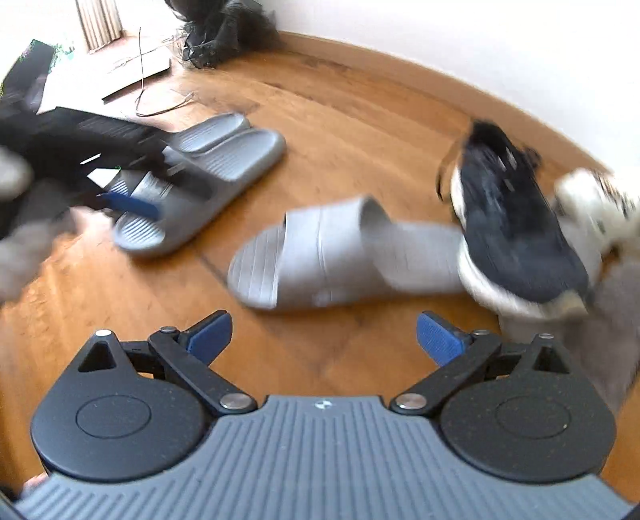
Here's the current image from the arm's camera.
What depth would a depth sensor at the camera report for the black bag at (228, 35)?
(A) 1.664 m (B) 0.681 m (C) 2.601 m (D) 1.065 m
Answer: B
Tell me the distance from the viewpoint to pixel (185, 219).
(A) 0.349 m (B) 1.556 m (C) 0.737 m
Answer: A
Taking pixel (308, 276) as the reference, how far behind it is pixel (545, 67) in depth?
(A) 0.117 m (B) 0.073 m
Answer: B
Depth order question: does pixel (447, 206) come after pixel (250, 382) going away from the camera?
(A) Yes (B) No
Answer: A
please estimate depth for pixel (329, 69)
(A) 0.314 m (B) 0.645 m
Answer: B
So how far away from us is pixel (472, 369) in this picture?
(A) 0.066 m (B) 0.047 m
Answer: A
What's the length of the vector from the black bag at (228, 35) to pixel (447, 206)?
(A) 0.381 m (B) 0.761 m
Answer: B
